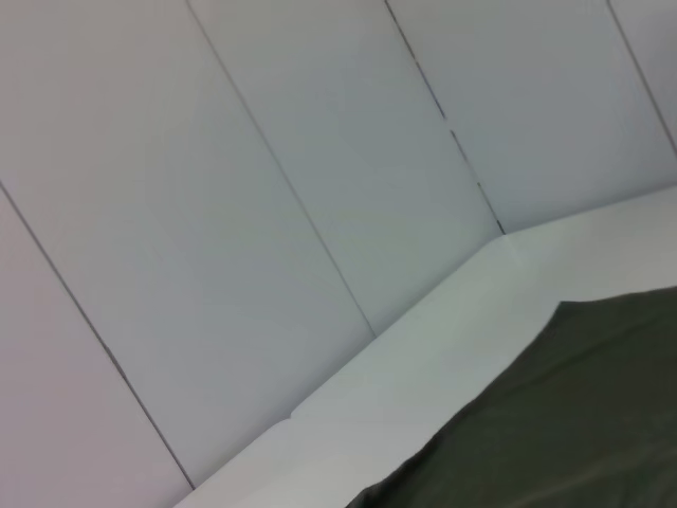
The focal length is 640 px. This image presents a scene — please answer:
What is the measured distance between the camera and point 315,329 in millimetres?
1045

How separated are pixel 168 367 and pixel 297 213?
0.323 m

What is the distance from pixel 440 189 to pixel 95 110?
629 millimetres

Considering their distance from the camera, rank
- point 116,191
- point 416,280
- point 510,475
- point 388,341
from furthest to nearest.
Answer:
1. point 416,280
2. point 388,341
3. point 116,191
4. point 510,475

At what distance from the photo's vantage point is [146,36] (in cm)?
95.3

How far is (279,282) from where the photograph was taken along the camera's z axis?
3.348ft

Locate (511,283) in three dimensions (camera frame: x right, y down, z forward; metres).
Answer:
(0.253, 0.040, 0.976)

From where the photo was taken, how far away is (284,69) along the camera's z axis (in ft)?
3.539

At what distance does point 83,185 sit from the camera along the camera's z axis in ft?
2.874

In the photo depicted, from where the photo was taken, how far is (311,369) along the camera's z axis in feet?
3.375

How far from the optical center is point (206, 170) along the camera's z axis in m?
0.978

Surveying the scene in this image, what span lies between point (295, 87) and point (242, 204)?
23.5 centimetres

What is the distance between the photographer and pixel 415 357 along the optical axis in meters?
0.901

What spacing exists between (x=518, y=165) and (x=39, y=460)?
2.937 feet

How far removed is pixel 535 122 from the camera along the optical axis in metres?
1.109

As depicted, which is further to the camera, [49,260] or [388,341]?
[388,341]

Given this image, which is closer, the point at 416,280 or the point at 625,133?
the point at 625,133

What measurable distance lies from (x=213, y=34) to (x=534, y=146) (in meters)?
0.576

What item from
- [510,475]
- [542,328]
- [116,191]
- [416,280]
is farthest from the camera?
[416,280]

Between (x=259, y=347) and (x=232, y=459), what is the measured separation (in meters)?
0.167

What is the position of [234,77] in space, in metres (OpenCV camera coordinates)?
(-0.175, -0.285, 1.026)

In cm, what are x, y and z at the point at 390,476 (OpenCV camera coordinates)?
(4.2, 20.2, 59.1)
